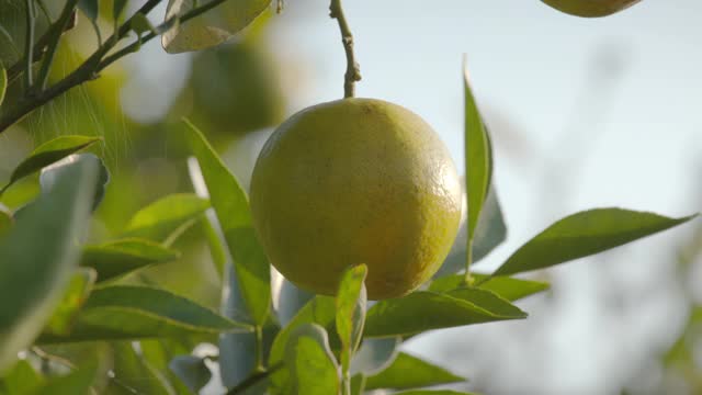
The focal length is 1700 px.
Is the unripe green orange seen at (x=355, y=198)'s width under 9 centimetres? yes
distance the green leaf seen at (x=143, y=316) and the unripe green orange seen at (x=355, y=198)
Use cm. about 9.9 centimetres
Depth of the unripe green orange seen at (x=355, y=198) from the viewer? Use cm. about 58.6 centimetres
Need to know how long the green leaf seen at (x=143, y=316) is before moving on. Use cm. about 6.4 centimetres
